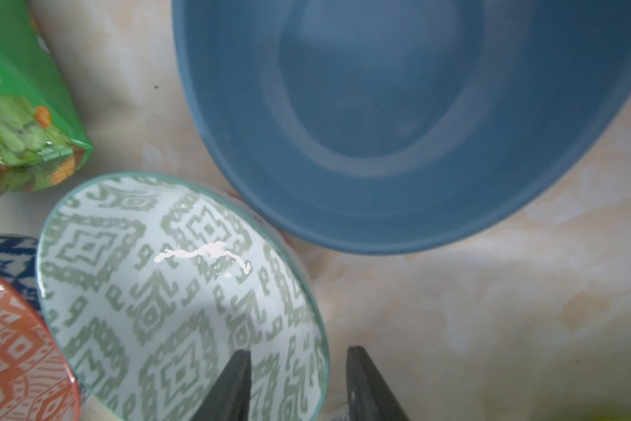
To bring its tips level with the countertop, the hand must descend 0.048 metres.
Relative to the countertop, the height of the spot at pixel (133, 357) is 0.044 metres.
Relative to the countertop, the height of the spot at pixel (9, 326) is 0.060 metres.
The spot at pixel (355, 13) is 0.000 metres above the countertop.
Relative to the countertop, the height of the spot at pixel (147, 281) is 0.029 metres.
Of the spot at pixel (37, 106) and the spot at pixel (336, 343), the spot at pixel (37, 106) is higher.
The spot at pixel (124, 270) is 0.034 metres above the countertop.
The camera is 0.120 metres above the countertop.
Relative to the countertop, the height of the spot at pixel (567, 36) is 0.027 metres.
